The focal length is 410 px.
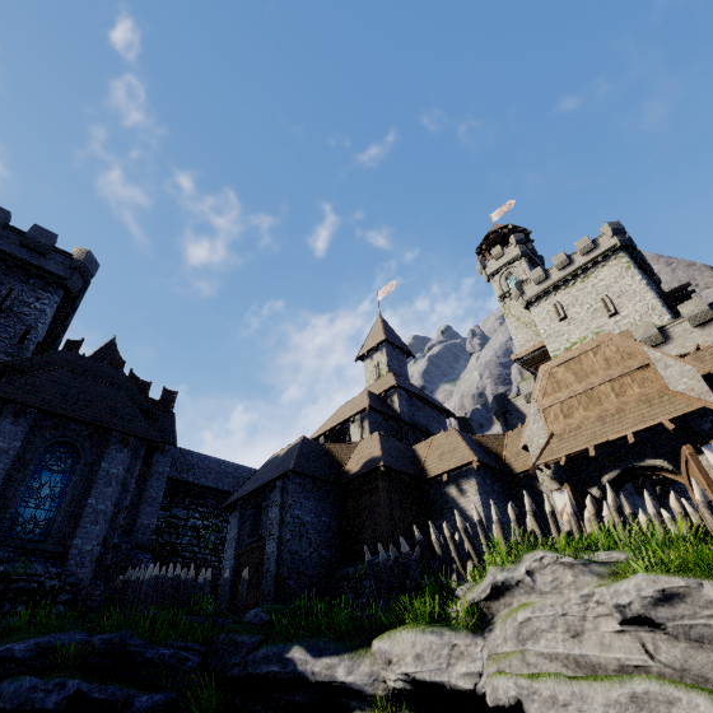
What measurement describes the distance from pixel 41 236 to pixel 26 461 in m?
16.6

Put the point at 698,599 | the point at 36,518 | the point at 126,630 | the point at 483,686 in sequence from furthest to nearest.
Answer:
the point at 36,518, the point at 126,630, the point at 483,686, the point at 698,599

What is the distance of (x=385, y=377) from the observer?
3363 cm

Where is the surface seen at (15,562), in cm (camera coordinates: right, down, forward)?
(-1142, 691, 1324)

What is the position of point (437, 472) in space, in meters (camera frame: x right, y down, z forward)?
(3.92, 5.72, 20.05)

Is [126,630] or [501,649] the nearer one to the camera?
[501,649]

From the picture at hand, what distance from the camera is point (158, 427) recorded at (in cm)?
2544

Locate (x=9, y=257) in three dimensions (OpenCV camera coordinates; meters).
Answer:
(-20.47, -5.79, 23.31)

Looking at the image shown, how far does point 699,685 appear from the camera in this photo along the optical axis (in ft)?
20.1

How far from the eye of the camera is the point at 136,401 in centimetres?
2177

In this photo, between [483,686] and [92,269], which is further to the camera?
[92,269]

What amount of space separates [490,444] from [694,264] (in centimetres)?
8271

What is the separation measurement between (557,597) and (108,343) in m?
39.0

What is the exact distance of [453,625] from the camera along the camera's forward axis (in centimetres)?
880

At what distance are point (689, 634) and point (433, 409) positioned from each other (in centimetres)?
2509

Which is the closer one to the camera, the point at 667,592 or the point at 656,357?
the point at 667,592

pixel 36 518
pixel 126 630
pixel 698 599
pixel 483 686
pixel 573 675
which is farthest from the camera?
pixel 36 518

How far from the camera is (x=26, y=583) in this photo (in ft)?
42.4

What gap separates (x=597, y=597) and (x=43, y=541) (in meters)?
17.3

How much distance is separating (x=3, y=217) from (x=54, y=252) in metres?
3.02

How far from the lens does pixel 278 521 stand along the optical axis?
1833 cm

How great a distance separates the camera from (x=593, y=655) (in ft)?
22.5

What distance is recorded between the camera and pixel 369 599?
1579cm
